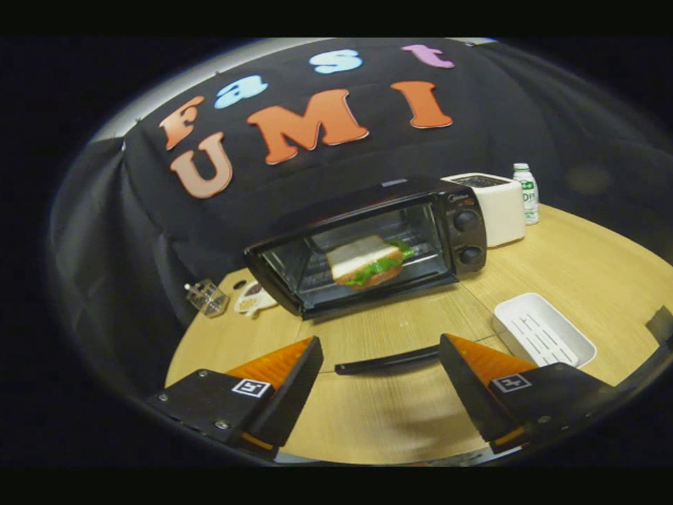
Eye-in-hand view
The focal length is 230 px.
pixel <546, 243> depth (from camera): 313 millimetres
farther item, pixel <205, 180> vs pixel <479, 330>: pixel <205, 180>
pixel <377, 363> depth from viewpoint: 234 millimetres
